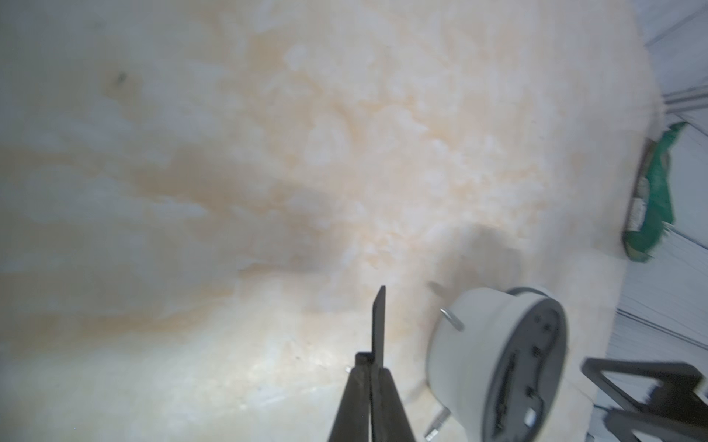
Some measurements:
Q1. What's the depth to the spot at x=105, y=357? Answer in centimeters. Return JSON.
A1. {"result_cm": 8.6}

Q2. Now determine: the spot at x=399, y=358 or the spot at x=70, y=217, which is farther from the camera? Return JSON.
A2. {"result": "spot at x=399, y=358"}

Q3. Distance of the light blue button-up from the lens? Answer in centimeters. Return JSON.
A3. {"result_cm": null}

